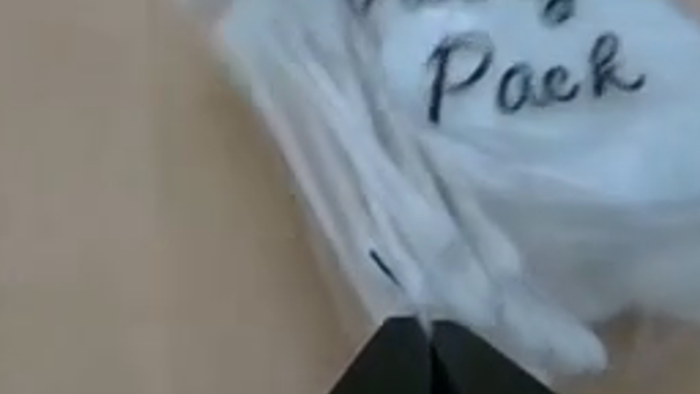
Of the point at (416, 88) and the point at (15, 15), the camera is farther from the point at (15, 15).
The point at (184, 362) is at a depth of 13.5 cm.
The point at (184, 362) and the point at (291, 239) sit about 2.7 cm from each other.
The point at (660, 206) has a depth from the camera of 12.3 cm.
